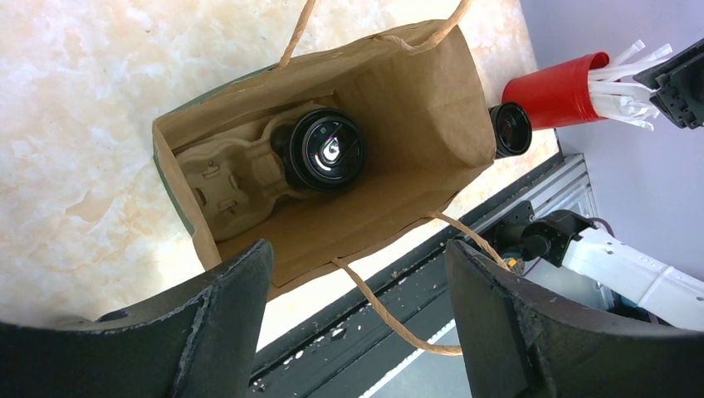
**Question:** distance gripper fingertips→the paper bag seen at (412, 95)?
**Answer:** about 0.20 m

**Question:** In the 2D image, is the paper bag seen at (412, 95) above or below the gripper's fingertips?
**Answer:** above

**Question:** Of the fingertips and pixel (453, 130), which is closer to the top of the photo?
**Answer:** pixel (453, 130)

